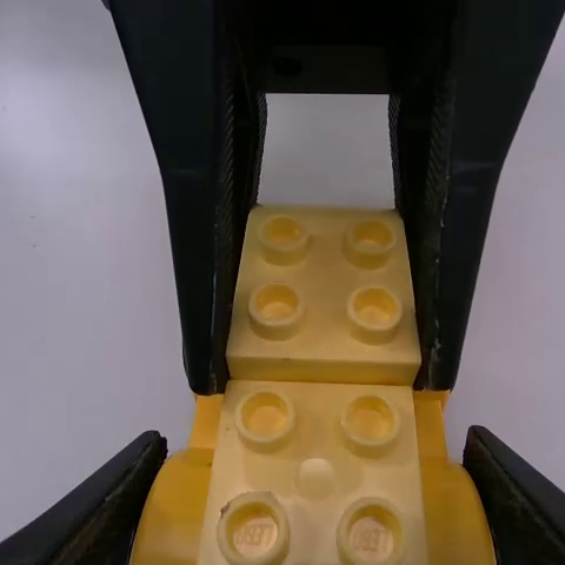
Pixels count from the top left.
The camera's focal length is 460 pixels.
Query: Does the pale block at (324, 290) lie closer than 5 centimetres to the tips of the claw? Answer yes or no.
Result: yes
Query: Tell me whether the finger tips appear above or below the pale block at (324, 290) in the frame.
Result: below
